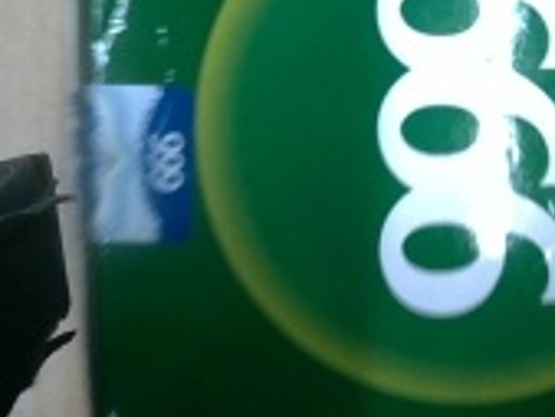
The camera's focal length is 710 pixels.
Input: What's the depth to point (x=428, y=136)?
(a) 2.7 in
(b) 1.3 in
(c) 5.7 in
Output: a
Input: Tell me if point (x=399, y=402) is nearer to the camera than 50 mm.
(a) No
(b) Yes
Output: a
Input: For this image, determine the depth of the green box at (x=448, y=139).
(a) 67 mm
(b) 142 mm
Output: a
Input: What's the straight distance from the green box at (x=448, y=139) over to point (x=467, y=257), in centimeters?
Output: 1.2 cm
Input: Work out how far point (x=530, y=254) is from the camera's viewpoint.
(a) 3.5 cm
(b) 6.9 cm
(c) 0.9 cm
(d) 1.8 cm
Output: b
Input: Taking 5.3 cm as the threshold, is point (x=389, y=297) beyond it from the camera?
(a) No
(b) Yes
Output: b
